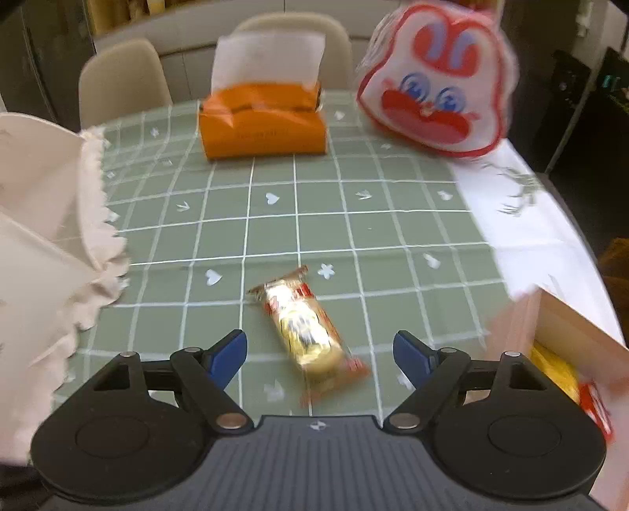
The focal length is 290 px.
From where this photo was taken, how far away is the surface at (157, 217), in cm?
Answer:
28.5 centimeters or so.
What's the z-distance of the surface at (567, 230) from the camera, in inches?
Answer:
Its depth is about 11.1 inches.
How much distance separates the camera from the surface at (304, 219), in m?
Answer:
It's roughly 0.283 meters from the lens.
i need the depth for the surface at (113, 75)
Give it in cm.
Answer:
Somewhere near 71.0 centimeters.
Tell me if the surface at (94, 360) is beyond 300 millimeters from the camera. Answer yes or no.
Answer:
no
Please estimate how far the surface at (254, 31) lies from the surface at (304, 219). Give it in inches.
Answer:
28.7 inches or so.
